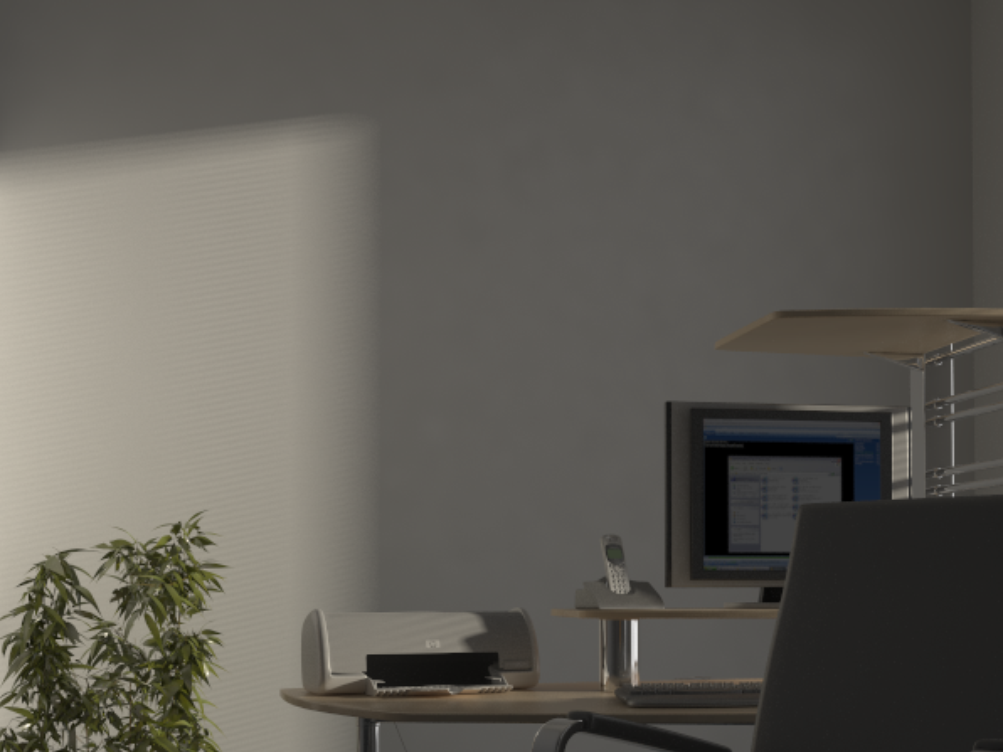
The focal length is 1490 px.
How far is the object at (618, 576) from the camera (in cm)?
298.9
